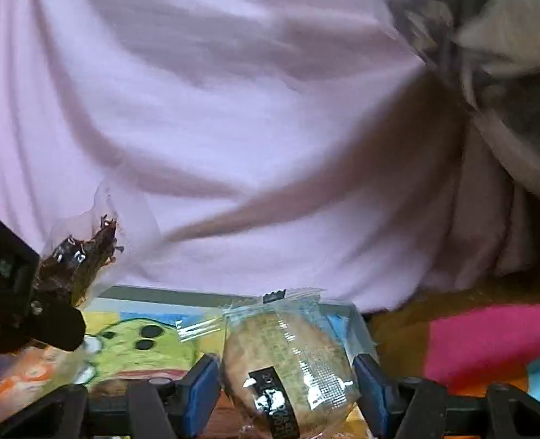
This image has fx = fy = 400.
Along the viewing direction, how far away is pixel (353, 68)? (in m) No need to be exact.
0.46
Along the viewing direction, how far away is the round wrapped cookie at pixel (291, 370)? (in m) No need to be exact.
0.12
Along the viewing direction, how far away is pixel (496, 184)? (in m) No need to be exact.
0.40
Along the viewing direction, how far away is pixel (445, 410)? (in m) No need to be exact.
0.08
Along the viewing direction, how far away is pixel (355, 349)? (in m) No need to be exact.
0.32
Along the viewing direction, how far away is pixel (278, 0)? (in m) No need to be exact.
0.45
